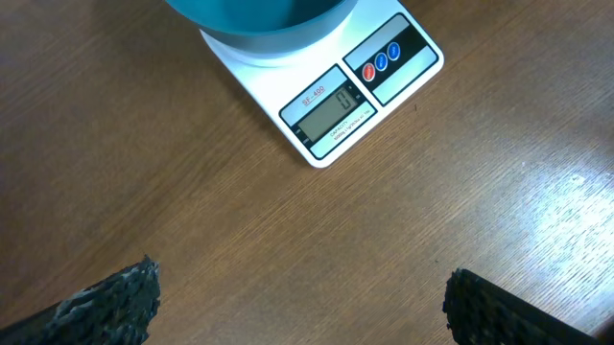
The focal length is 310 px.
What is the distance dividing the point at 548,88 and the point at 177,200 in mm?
354

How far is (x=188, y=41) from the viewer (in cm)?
30.5

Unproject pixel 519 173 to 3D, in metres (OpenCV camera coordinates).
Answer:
(0.187, 0.001, 0.273)

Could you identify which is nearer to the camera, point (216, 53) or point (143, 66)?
point (216, 53)

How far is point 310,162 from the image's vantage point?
269 millimetres

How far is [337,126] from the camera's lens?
26.9 cm

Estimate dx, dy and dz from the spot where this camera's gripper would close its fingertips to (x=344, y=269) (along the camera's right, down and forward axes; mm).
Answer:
(33, 50, 176)

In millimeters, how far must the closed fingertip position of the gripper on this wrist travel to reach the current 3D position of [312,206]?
184

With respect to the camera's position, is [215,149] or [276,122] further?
[215,149]

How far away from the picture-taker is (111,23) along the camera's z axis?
1.025 ft

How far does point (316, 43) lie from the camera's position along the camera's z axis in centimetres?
25.4

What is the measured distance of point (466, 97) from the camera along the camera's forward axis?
0.284 meters

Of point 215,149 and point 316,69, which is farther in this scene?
point 215,149

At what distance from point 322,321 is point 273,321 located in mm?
42

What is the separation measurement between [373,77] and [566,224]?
0.210 metres

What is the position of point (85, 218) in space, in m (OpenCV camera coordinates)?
(-0.208, 0.043, 0.289)

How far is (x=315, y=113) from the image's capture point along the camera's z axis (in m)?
0.269

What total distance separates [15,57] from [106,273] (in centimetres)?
24.0

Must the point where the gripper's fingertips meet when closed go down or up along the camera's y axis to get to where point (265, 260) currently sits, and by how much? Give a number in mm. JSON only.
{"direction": "down", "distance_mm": 43}

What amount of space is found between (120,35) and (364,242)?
0.313 meters

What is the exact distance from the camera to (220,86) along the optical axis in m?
0.297

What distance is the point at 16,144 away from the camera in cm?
30.2

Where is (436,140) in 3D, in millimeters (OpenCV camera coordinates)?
(116, -30, 280)

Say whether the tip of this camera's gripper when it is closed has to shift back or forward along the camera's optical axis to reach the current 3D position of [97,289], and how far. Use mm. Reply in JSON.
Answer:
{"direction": "back", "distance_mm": 22}

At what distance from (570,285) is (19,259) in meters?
0.492
